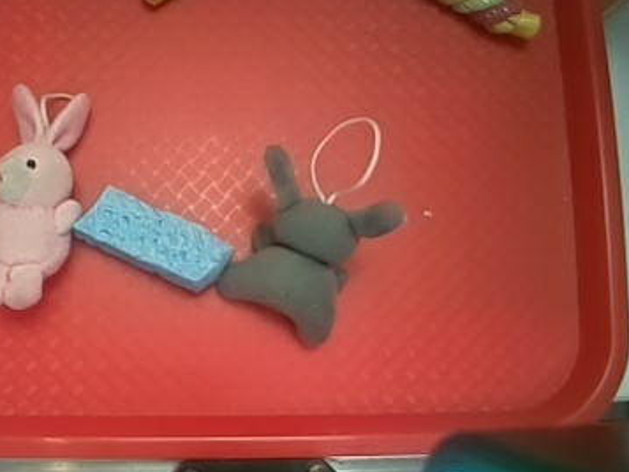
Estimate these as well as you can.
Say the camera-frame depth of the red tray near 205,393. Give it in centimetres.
29.2 cm or so.
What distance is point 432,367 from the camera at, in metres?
Its depth is about 0.317 m.
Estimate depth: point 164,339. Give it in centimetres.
29.3 cm from the camera.
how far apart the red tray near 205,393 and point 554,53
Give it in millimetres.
Estimated: 277 mm.
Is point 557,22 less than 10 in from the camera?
no
